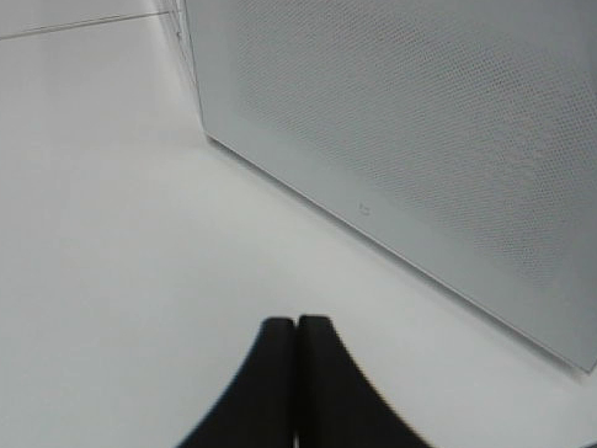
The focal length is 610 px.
### Please report the distance between the lens and pixel (440,204). Roughly is fine.
about 39 centimetres

### Please report the distance between the lens and pixel (104,248). Roughly is fine.
about 47 centimetres

### Please report the distance between the lens and pixel (488,120). Roughly is fine.
about 32 centimetres

### Please report the distance between the lens and pixel (307,344). Roughly is fine.
about 10 centimetres

### Please report the distance between the lens and pixel (587,118). Roughly is fine.
about 28 centimetres

